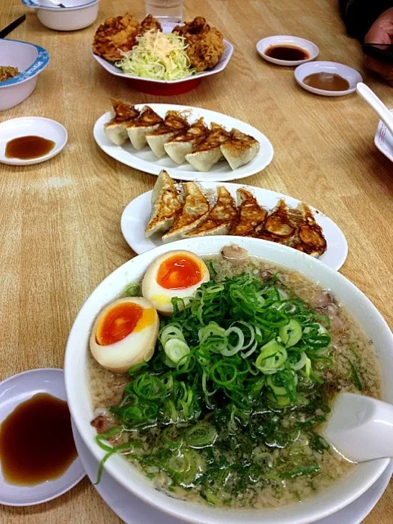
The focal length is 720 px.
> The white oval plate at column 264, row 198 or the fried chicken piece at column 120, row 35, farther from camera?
fried chicken piece
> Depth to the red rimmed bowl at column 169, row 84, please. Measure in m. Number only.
0.884
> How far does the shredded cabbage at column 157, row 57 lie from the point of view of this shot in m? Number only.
0.882
